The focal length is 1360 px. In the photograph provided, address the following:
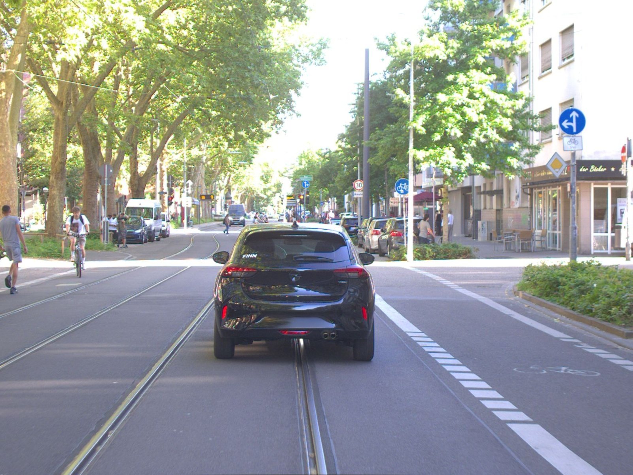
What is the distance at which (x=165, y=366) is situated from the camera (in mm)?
13692

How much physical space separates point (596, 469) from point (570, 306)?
1520 centimetres

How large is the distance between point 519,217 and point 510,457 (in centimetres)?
5650

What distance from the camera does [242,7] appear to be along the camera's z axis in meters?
57.0

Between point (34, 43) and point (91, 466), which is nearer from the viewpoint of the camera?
point (91, 466)

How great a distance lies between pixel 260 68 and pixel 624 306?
1755 inches

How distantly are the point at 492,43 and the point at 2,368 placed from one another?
3690cm

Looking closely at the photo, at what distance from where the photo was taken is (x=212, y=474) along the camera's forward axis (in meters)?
8.08

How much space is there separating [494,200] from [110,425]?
210ft

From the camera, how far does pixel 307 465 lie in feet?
27.5

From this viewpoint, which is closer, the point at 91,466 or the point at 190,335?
the point at 91,466

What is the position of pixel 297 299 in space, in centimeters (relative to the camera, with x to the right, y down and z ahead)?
(-19, 61, 1340)

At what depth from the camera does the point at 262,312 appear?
13.4m

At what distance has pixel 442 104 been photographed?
159 feet

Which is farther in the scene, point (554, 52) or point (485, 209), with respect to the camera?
point (485, 209)

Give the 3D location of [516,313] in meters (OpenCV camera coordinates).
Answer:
(3.35, 1.26, 22.70)

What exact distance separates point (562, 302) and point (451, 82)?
2469 cm

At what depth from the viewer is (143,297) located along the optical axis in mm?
25341

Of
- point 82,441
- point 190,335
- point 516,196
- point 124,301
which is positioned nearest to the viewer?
point 82,441

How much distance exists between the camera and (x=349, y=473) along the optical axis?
319 inches

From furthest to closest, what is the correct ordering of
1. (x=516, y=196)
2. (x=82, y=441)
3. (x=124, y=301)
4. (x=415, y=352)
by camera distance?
1. (x=516, y=196)
2. (x=124, y=301)
3. (x=415, y=352)
4. (x=82, y=441)

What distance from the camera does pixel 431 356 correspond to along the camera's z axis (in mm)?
15350

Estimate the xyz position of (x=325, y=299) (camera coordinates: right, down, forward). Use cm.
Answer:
(9, 61, 1347)
